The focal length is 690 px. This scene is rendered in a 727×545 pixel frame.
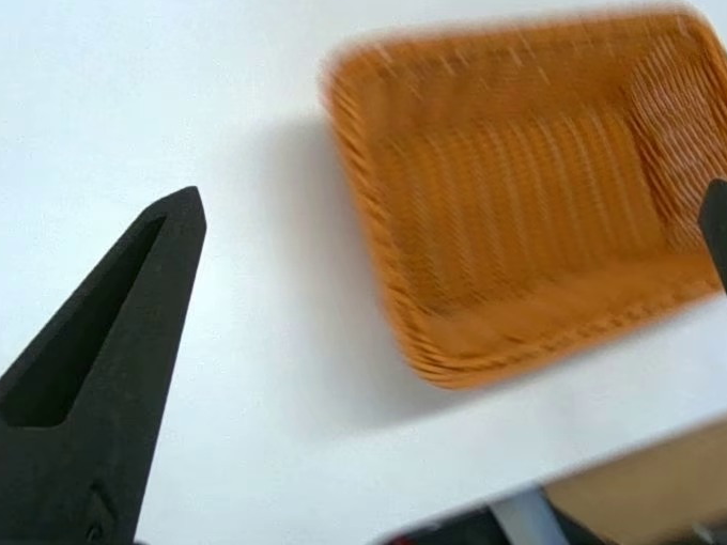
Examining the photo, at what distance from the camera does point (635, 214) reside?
511mm

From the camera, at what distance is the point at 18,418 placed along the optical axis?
0.267 feet

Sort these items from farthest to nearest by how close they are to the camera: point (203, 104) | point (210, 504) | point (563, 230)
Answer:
point (563, 230), point (203, 104), point (210, 504)

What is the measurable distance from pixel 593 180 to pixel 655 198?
0.177ft

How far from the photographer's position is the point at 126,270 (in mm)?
101

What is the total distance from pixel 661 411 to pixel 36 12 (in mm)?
497

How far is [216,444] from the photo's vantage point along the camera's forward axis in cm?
40.9

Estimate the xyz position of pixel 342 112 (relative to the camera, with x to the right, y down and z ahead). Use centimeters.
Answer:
(-1.1, -8.8, 37.8)

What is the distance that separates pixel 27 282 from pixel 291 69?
0.212 metres

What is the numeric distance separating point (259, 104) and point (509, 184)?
18.3 centimetres

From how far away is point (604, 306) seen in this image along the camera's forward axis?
0.420m

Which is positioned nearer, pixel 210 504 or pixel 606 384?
pixel 210 504

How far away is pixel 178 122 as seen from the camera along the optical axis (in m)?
0.442

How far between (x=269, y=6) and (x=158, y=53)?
0.276ft

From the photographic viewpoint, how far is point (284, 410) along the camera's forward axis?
1.384 ft

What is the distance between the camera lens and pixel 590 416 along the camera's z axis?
47.3 centimetres

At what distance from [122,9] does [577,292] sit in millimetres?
354

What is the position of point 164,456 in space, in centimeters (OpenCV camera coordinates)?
(-11.1, 10.3, 40.0)

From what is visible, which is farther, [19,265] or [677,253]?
[677,253]

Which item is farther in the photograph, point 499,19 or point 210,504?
point 499,19

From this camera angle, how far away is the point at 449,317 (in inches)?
17.60

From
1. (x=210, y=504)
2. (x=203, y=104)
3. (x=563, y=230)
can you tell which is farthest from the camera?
(x=563, y=230)

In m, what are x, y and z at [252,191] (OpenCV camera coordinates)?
(-0.070, -0.052, 0.445)
